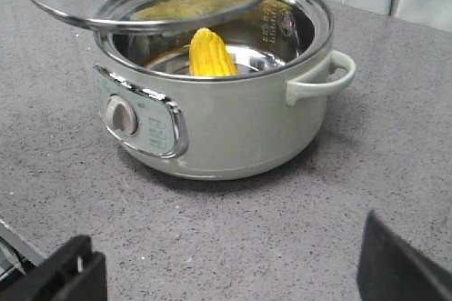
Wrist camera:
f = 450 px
Which direction and how far sideways to align the fingertips with the corn at (210, 60)? -> Something like 1.7 centimetres left.
From the fingertips, how far forward (along the gripper axis) is the pot at (235, 126)? -> Approximately 27.5 centimetres.
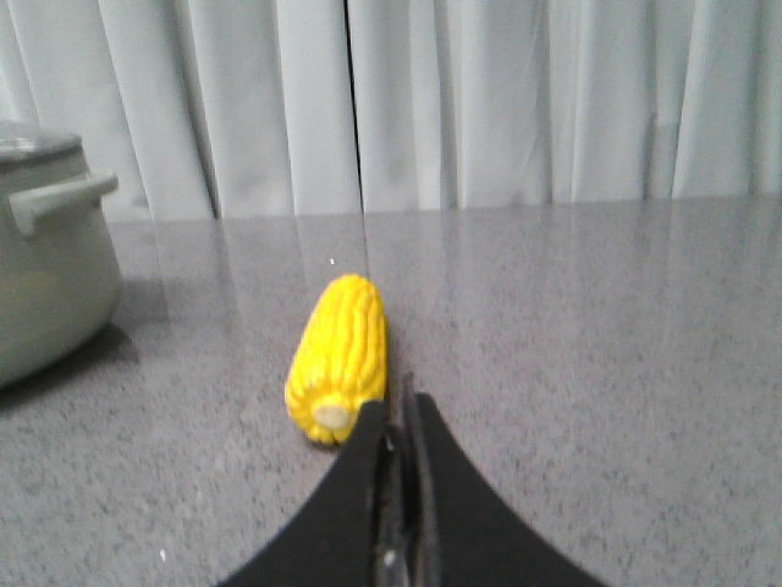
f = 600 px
Which direction and how far sideways to align the fingertips with the pot at (58, 259)? -> Something like 21.2 centimetres left.
From the fingertips, how far forward (along the gripper axis) is the corn at (340, 360)? -> Approximately 17.2 centimetres.
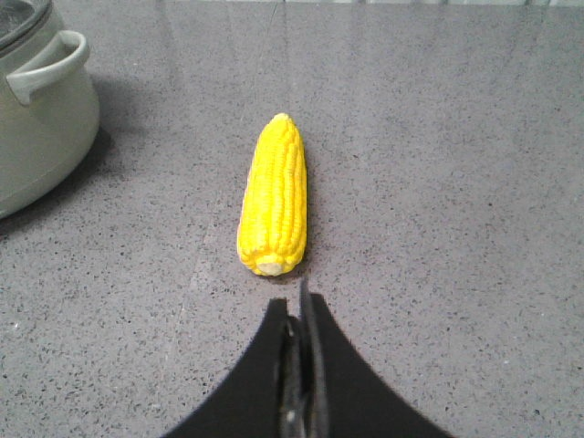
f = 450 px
Which direction and how far sideways to align the fingertips with the pot at (49, 104)? -> Something like 19.3 centimetres left.
From the fingertips, how far forward (along the gripper axis) is the pot at (49, 104)? -> Approximately 26.2 centimetres.
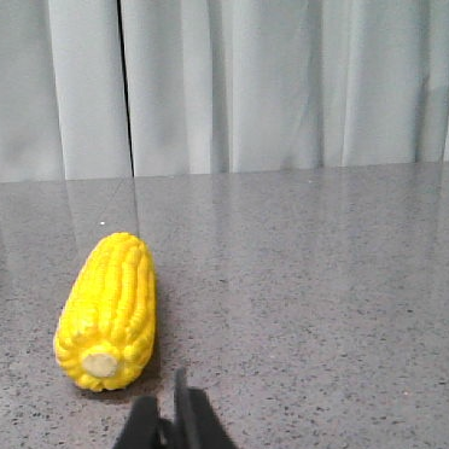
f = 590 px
Which direction and how far sideways to align the fingertips with the corn at (106, 328)? -> Something like 3.0 centimetres left.
From the fingertips, how far forward (along the gripper axis) is the corn at (106, 328)? -> Approximately 16.3 centimetres.
